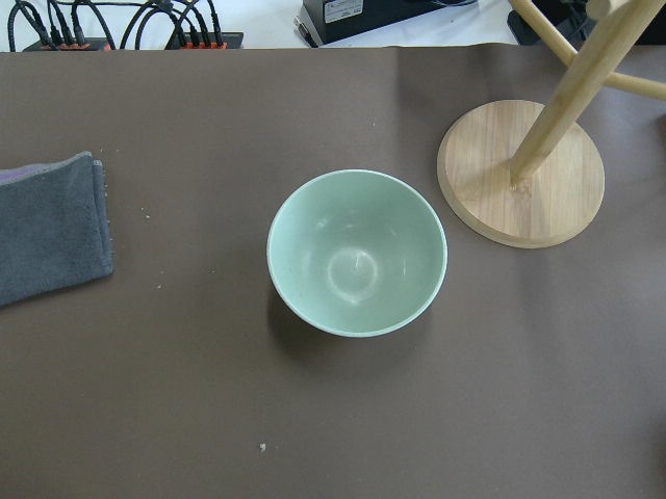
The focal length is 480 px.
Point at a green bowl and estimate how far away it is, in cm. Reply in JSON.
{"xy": [357, 250], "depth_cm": 40.5}
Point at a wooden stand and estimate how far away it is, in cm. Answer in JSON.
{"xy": [521, 171], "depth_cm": 41.8}
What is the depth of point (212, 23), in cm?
57.3
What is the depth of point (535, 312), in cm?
39.9
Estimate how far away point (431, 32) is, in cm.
64.0
